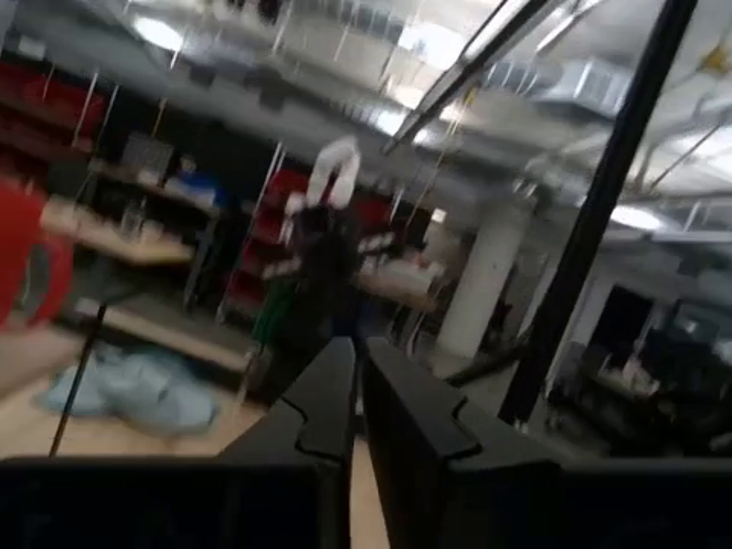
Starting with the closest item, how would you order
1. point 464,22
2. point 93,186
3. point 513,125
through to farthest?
point 93,186 → point 464,22 → point 513,125

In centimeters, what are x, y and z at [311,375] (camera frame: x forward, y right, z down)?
(8.4, -0.9, 1.7)

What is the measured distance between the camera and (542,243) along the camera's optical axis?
5276 millimetres

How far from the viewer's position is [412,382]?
0.270 ft

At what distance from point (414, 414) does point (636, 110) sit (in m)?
0.824

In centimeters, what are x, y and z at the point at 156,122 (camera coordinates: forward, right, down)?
(432.0, -190.8, -137.7)

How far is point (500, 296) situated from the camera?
208.46 inches

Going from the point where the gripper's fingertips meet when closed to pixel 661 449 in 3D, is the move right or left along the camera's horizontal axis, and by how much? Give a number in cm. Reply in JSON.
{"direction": "right", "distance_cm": 47.1}

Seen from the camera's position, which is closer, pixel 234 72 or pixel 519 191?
pixel 234 72

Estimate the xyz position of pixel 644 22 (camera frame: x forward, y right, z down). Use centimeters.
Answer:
(335.2, 178.2, -162.9)

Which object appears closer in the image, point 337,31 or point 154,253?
point 154,253

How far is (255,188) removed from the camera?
177.72 inches

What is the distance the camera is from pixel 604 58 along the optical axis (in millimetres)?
3885

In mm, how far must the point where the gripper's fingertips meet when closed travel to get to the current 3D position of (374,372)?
18

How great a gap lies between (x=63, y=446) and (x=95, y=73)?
15.495 ft

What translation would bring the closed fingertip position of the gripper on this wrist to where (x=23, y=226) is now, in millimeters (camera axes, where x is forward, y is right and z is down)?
(143, -188, -47)

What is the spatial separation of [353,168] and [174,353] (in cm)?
199.8

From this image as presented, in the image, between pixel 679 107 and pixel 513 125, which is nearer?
pixel 679 107

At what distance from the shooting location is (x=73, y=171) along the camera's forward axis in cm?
331.6

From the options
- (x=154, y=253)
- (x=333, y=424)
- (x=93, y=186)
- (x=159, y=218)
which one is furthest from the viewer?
(x=159, y=218)

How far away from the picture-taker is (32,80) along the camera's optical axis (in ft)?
13.082

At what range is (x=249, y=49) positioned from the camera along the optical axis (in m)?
4.430

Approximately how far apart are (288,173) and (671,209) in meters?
3.870

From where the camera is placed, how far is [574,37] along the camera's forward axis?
3.728 meters

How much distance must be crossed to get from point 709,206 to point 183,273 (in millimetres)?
5031

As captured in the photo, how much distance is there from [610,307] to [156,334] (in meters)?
5.221

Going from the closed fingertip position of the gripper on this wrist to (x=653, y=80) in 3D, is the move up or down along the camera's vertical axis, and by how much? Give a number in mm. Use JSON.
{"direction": "up", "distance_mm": 301}
